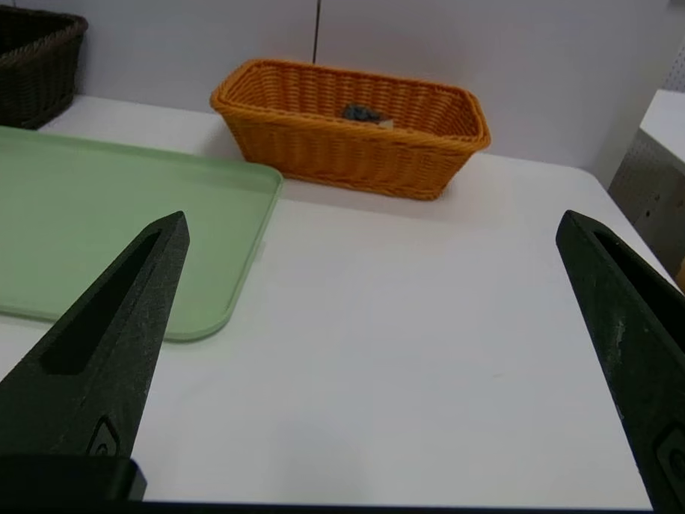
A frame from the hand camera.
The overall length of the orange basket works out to 26.3 cm.
